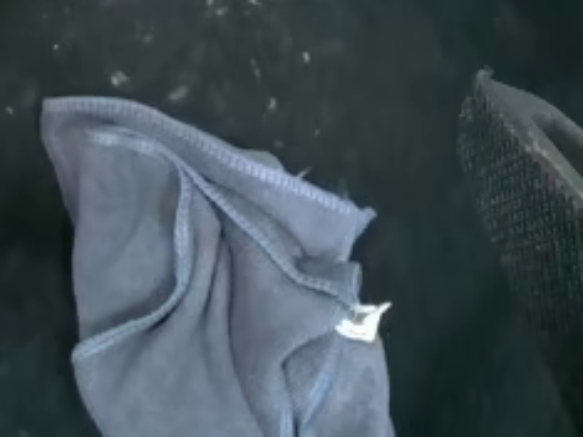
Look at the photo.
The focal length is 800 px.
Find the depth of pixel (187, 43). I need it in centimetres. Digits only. 39.0
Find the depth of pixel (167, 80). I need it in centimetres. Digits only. 37.9
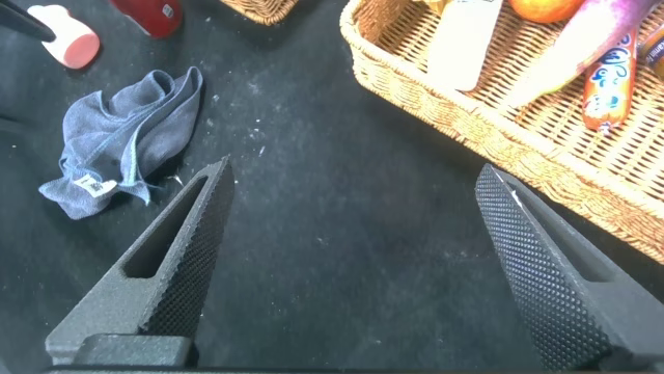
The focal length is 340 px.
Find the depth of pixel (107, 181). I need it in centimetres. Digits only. 33.2
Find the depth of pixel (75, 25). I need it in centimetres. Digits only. 41.1
